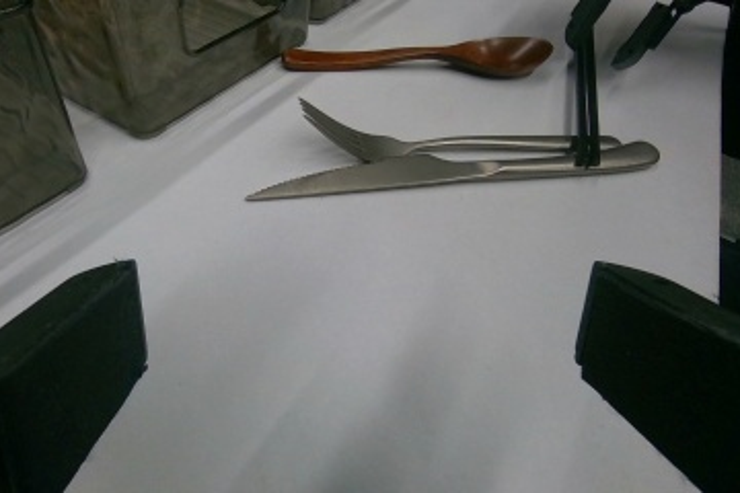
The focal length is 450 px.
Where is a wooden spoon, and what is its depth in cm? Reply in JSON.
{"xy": [498, 56], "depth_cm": 29.0}
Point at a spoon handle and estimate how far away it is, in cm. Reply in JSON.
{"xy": [307, 60], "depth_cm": 27.9}
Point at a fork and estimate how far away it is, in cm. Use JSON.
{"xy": [366, 146], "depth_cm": 23.1}
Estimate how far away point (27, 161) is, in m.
0.178
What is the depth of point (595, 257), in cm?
20.4
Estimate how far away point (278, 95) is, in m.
0.263
